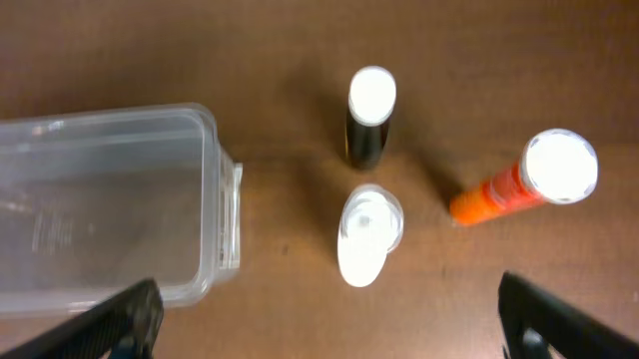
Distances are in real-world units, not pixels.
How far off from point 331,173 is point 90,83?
0.947ft

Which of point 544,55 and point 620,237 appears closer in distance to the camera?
point 620,237

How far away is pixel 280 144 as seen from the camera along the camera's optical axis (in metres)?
0.32

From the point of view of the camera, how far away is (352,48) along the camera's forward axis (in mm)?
344

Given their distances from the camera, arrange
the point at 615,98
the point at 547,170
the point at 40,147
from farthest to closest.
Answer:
the point at 615,98 → the point at 40,147 → the point at 547,170

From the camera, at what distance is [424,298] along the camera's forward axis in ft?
0.91

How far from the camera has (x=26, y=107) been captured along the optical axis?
0.35 m

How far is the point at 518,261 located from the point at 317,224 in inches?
7.03

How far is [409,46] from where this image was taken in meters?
0.34

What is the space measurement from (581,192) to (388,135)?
0.18m

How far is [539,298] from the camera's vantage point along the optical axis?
0.253 feet

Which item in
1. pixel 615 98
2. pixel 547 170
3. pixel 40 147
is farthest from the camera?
pixel 615 98

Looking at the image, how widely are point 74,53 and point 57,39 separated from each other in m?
0.03

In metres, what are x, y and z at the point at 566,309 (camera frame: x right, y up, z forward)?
(0.056, -0.030, 0.072)

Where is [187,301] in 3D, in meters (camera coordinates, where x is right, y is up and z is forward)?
(-0.117, -0.112, 0.292)

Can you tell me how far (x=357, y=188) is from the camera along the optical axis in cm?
30.5

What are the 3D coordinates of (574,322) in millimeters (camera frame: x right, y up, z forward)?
(54, -30, 67)

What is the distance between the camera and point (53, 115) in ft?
1.15

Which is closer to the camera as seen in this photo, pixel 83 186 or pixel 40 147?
pixel 40 147

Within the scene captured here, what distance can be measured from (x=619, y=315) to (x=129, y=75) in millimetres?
517

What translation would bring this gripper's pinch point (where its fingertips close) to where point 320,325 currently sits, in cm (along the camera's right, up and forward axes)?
(0.4, -9.2, 18.3)

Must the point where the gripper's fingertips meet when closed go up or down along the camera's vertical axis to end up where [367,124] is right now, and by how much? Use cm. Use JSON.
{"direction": "up", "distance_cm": 7.1}

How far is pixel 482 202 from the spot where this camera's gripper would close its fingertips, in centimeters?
18.1

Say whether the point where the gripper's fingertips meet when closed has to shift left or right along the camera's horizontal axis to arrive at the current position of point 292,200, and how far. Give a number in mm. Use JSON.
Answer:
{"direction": "left", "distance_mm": 23}

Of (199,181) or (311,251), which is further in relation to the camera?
(199,181)

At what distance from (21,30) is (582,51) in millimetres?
625

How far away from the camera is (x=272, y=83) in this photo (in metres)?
0.34
